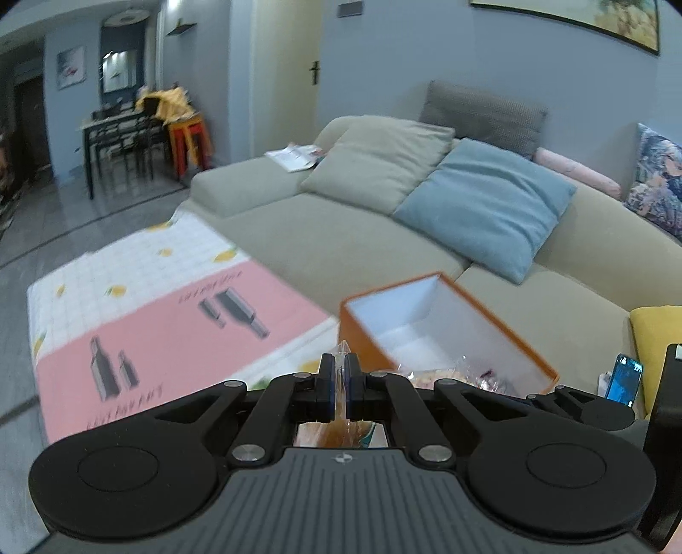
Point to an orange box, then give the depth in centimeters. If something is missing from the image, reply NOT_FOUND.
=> [503, 328], 46.6 centimetres
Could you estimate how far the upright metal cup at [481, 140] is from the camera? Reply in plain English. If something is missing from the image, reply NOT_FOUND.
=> NOT_FOUND
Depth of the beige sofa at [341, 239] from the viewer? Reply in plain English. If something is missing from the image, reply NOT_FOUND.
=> In this image, the depth of the beige sofa at [341, 239] is roughly 88.2 centimetres.
